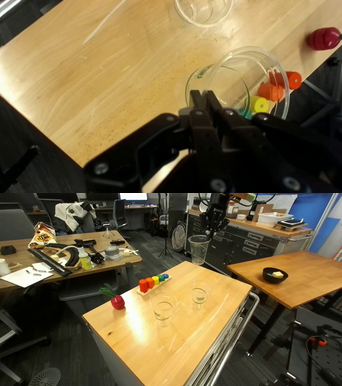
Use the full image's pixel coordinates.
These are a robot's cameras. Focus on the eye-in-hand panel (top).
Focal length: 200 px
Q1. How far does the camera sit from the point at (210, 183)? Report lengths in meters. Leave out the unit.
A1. 0.066

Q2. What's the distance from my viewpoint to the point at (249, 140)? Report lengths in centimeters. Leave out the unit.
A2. 9.2

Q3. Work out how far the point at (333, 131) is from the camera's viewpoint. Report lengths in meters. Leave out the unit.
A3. 1.558

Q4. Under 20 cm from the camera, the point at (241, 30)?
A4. No

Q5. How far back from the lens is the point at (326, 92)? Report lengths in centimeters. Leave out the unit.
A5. 164.9

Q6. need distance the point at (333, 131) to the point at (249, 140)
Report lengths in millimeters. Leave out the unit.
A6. 1944

